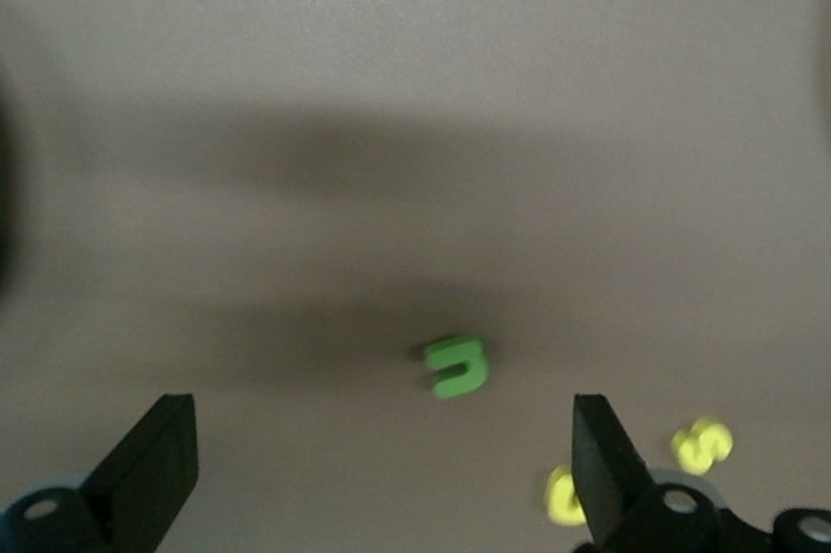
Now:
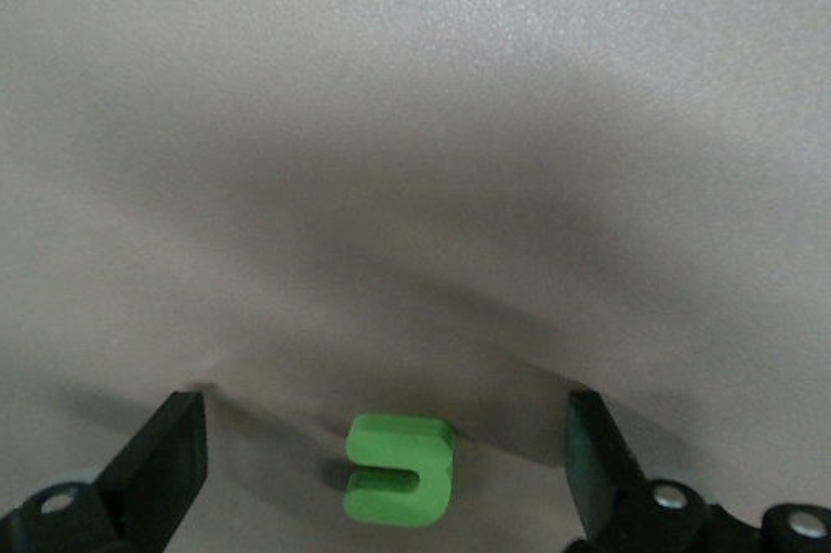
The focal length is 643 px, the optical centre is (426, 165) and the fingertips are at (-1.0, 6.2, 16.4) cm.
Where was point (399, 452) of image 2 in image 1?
[454, 355]
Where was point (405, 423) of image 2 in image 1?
[455, 340]
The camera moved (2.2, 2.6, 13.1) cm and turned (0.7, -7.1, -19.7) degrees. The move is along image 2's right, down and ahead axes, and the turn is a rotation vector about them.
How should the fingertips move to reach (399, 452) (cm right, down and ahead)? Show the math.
In image 1: (454, 355)
Lens distortion: small
Without the rotation = (454, 355) rotated by (-0.7, 7.1, 19.7) degrees = (465, 377)
Shift in y = 377 - 452 = -75 px
Pixels from centre = 377 - 165 = 212 px
Depth = (focal length * move down - pixels from centre * move ahead) / shift = (643 * 2.6 - 212 * 13.1) / (-75) = (1671.8 - 2777.2) / (-75) = -1105.4 / (-75) = 14.7 cm
Right of the camera = (x - centre x) * depth / focal length = (399 - 426) * 14.7 / 643 = -0.6 cm
Down from the camera = (y - centre y) * depth / focal length = (452 - 165) * 14.7 / 643 = 6.6 cm
Offset = (right, down, depth) - fingertips = (-0.6, 6.6, 14.7) - (-1.0, 6.2, 16.4) = (0.4, 0.4, -1.7) cm
Between the fingers? yes
